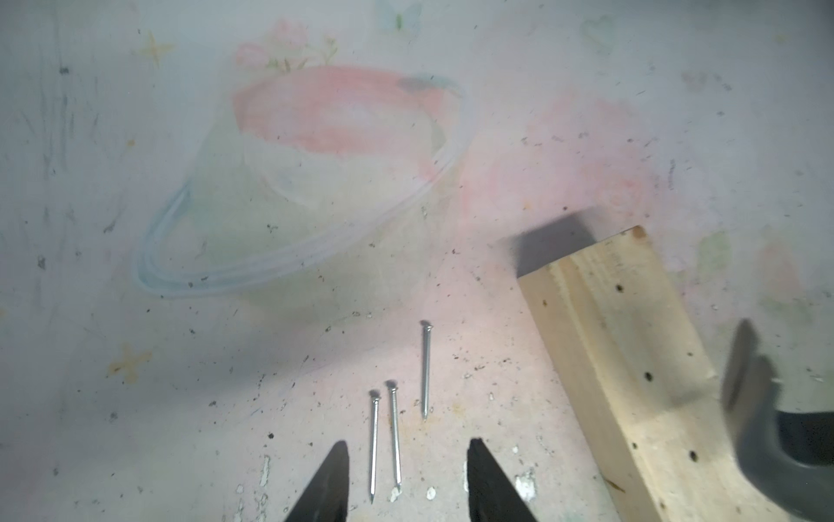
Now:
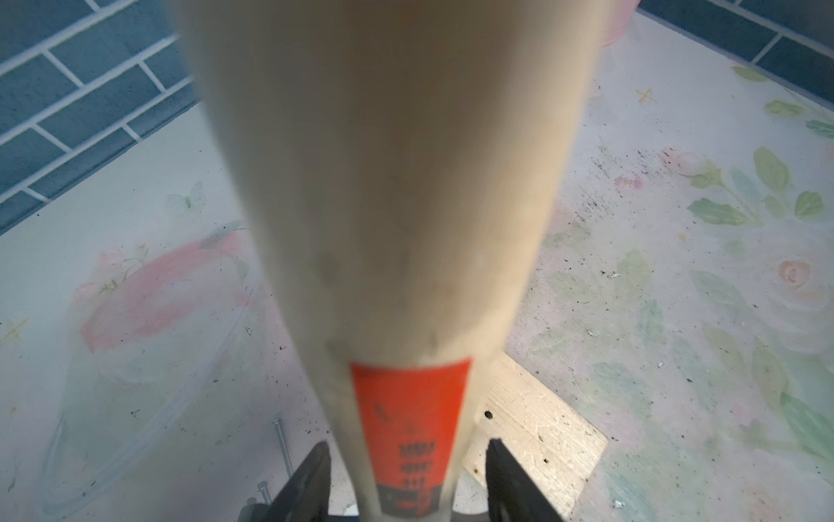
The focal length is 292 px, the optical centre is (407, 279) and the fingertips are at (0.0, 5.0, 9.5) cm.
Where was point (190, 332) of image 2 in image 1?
[359, 175]
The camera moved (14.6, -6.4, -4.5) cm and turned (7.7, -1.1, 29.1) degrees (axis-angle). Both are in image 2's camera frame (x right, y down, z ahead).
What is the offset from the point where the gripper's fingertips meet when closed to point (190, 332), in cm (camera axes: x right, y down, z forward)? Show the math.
Same point in image 1: (359, 175)
Lens distortion: small
Without the rotation = (359, 175) rotated by (-7.7, 1.1, -29.1) degrees = (333, 249)
Parallax in x = 333 - 190 = 143 px
Pixels from centre = 333 - 407 = -74 px
Depth = (focal length · move right - pixels from centre · move ahead) / parallax = (292 · 14.6 - (-74) · (-4.5)) / 143 = (4263.2 - 333) / 143 = 3930.2 / 143 = 27.5 cm
Right of the camera ≈ -20.4 cm
Down from the camera ≈ 4.6 cm
Offset = (right, down, depth) - fingertips = (-20.4, 4.6, 27.5) - (0.0, 5.0, 9.5) = (-20.4, -0.4, 18.0) cm
Between the fingers? no
